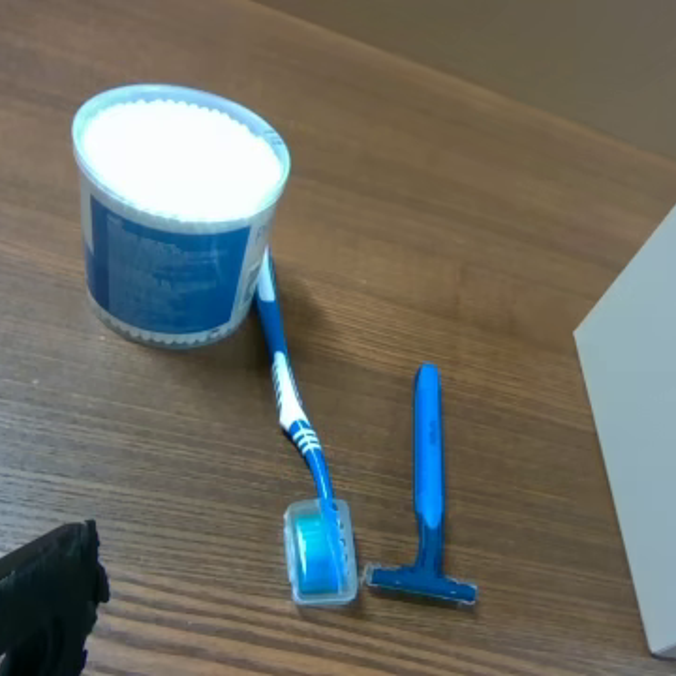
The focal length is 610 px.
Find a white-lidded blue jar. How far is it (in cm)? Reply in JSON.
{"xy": [181, 158], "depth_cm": 23.2}
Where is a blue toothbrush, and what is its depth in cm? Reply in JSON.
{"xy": [318, 534], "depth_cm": 22.7}
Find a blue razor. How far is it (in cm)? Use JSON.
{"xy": [419, 581], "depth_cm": 22.9}
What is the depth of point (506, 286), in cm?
38.1
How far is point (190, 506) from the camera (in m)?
0.226
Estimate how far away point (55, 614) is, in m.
0.083
